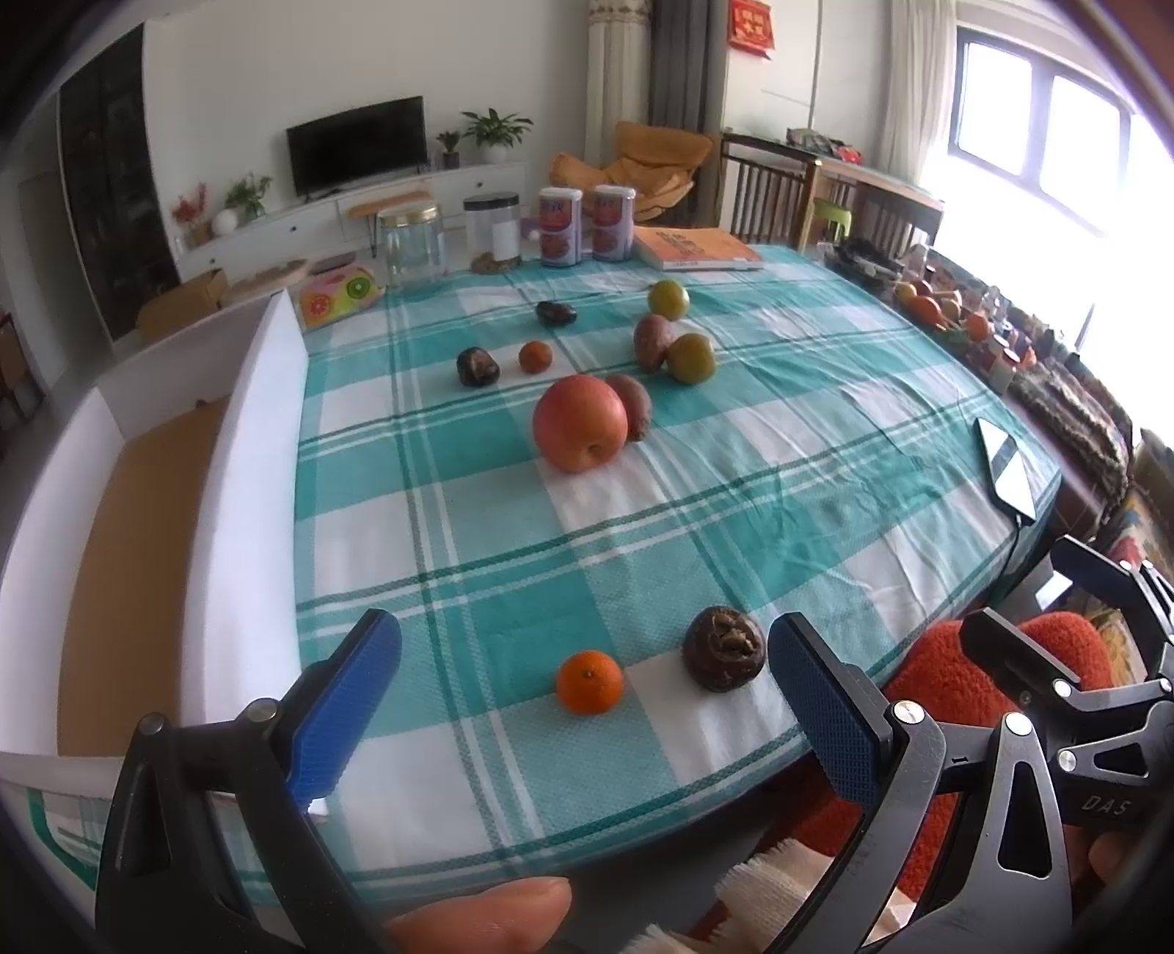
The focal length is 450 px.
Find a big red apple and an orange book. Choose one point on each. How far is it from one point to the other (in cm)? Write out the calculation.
Big red apple: at (580, 419), depth ≈ 30.1 cm
Orange book: at (670, 249), depth ≈ 64.0 cm
Offset in the image plane ≈ 35.9 cm
Depth offset = 64.0 - 30.1 = 33.9 cm
Distance = sqrt(offset in the image plane^2 + depth offset^2) = sqrt(35.9^2 + 33.9^2) = 49.4 cm
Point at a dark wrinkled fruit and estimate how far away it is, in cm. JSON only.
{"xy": [478, 369], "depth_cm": 40.1}
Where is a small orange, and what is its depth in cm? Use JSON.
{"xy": [588, 684], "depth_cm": 21.0}
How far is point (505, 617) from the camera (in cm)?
25.9
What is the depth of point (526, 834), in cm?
17.4
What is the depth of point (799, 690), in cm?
8.9
